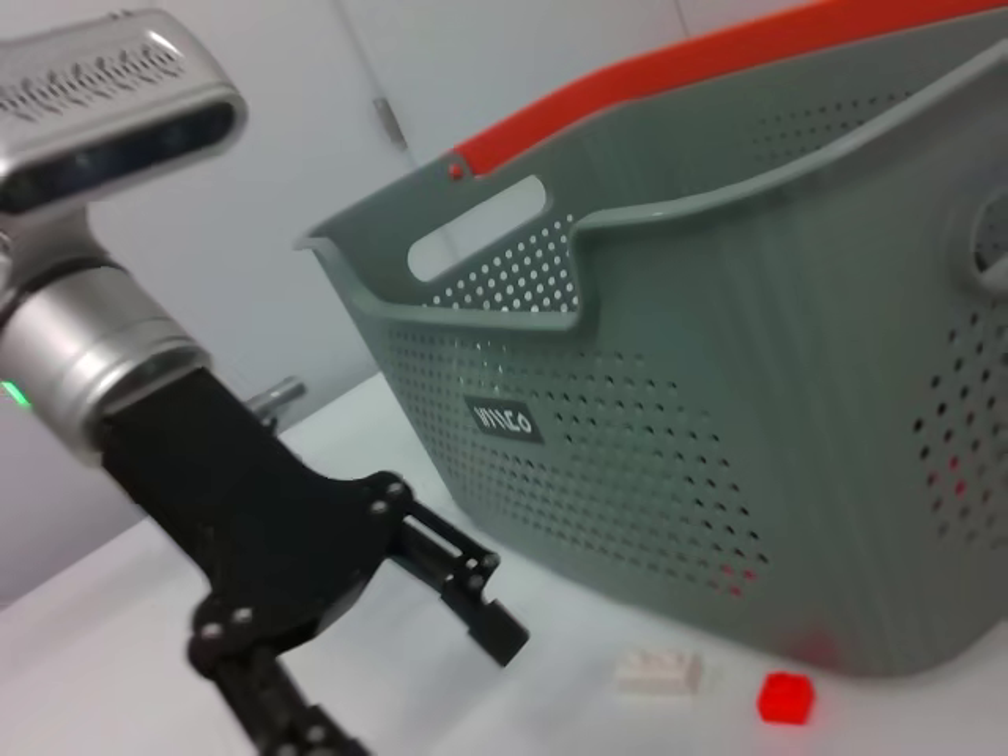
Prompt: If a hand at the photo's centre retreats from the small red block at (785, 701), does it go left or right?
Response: left

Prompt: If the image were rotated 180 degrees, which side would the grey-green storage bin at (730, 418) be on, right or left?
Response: left

